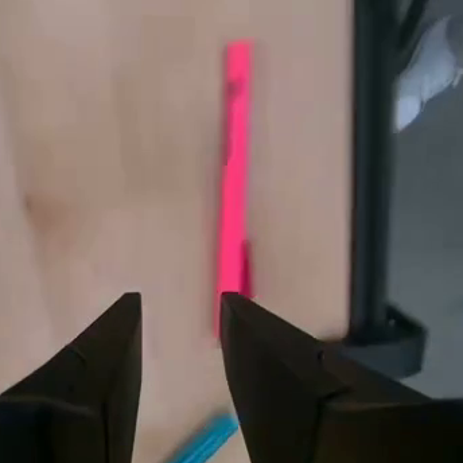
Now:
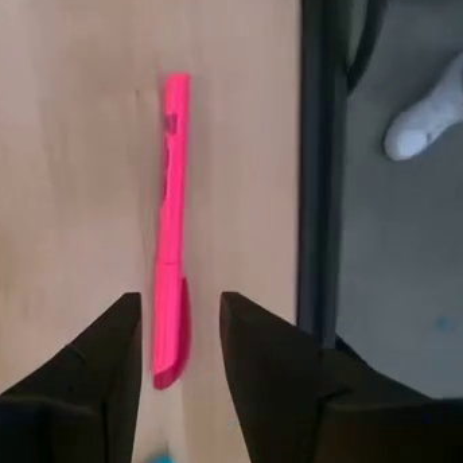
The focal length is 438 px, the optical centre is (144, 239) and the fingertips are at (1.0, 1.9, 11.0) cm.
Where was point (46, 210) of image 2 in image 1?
[116, 179]
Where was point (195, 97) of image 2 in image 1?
[257, 64]
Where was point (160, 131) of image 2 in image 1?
[224, 97]
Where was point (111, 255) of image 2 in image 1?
[176, 222]
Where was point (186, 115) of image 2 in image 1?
[249, 79]
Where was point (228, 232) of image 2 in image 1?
[286, 197]
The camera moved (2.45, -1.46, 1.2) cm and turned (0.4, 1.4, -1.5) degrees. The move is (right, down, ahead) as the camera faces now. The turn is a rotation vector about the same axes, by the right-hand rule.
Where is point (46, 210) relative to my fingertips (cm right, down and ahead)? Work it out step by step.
Same point in image 1: (116, 179)
Lens distortion: small
Without the rotation = (116, 179) rotated by (-0.4, -1.4, 1.5) degrees = (107, 181)
Shift in x = 107 - 46 = 61 px
Pixels from centre = 107 - 144 = -37 px
Depth = (focal length * move right - pixels from centre * move ahead) / shift = (438 * 2.45 - (-37) * 1.2) / 61 = (1073.1 - (-44.4)) / 61 = 1117.5 / 61 = 18.3 cm
Right of the camera = (x - centre x) * depth / focal length = (46 - 144) * 18.3 / 438 = -4.1 cm
Down from the camera = (y - centre y) * depth / focal length = (210 - 239) * 18.3 / 438 = -1.2 cm
From the fingertips = (right, down, depth) - fingertips = (-4.1, -1.2, 18.3) - (1.0, 1.9, 11.0) = (-5.1, -3.1, 7.3) cm
Would the fingertips close on that exact spot? no
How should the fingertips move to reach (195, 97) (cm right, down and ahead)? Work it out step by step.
Same point in image 1: (257, 64)
Lens distortion: small
Without the rotation = (257, 64) rotated by (-0.4, -1.4, 1.5) degrees = (250, 71)
Shift in x = 250 - 195 = 55 px
Pixels from centre = 250 - 144 = 106 px
Depth = (focal length * move right - pixels from centre * move ahead) / shift = (438 * 2.45 - 106 * 1.2) / 55 = (1073.1 - 127.2) / 55 = 945.9 / 55 = 17.2 cm
Right of the camera = (x - centre x) * depth / focal length = (195 - 144) * 17.2 / 438 = 2.0 cm
Down from the camera = (y - centre y) * depth / focal length = (97 - 239) * 17.2 / 438 = -5.6 cm
From the fingertips = (right, down, depth) - fingertips = (2.0, -5.6, 17.2) - (1.0, 1.9, 11.0) = (1.0, -7.5, 6.2) cm
Would the fingertips close on that exact spot? no
